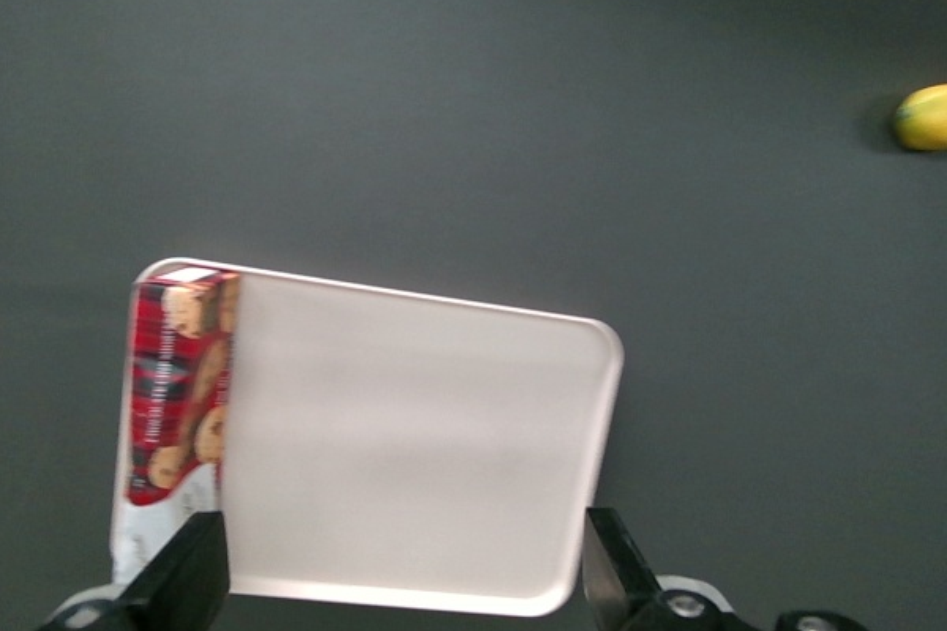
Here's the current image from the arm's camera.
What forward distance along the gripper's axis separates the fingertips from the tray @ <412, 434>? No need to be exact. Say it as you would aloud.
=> three hundred ten millimetres
